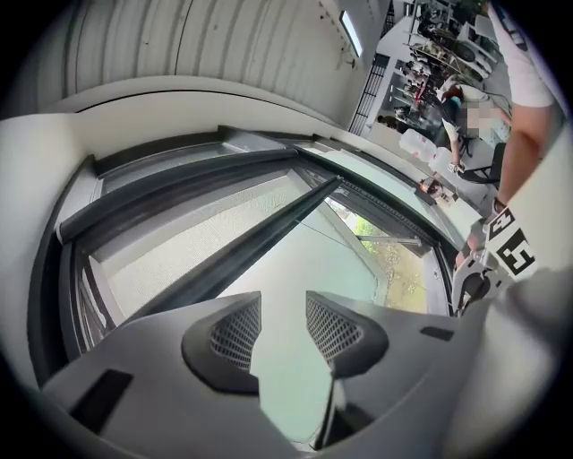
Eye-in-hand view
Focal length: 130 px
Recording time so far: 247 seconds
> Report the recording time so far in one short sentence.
The recording time so far is 247 seconds.
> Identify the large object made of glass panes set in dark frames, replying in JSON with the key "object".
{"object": "window"}
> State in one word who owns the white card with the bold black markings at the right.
Unknown
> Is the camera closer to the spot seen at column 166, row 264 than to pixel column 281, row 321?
Yes.
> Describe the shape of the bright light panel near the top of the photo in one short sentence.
It is a long, narrow rectangle.
